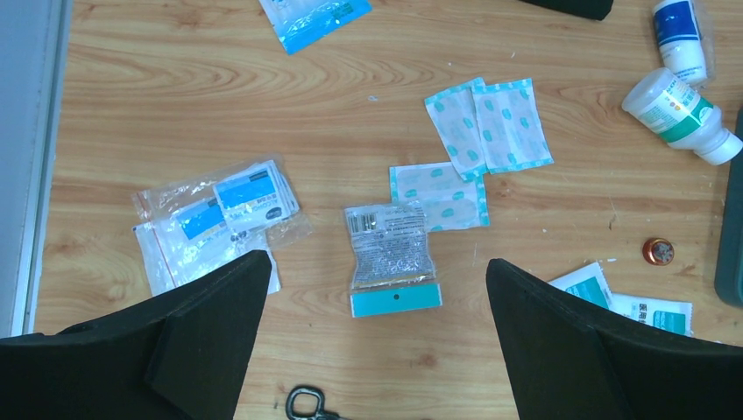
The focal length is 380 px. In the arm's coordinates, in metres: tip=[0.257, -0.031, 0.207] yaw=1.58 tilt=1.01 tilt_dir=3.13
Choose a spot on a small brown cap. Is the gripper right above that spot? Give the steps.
Small brown cap: at (656, 248)
Where the gripper would land: (369, 264)
Gap right in the image ≈ 0.269 m
Gap up in the image ≈ 0.021 m
Image right, in the arm's axes = (cos(yaw), sin(yaw)) = (cos(1.58), sin(1.58)) = (-0.009, 1.000)
Image up, in the arm's axes = (-sin(yaw), cos(yaw)) = (-1.000, -0.009)
Move = gap right × image right + gap up × image up = 0.269 × (-0.009, 1.000) + 0.021 × (-1.000, -0.009) = (-0.023, 0.269) m
Target = tip + move = (0.257, -0.031) + (-0.023, 0.269) = (0.234, 0.238) m
Length of the move = √((-0.023)² + 0.269²) = 0.270 m
Lined up (within 0.02 m)? 0.270 ≥ 0.02, so no
